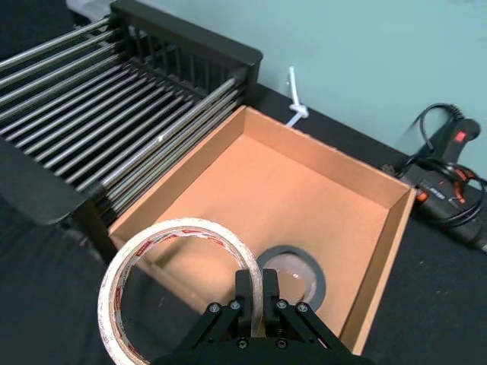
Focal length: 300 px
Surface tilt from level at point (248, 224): 0 deg
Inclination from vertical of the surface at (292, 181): 89 deg
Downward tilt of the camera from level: 51 deg
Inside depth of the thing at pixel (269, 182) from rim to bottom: 4 centimeters
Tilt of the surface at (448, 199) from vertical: 63 deg
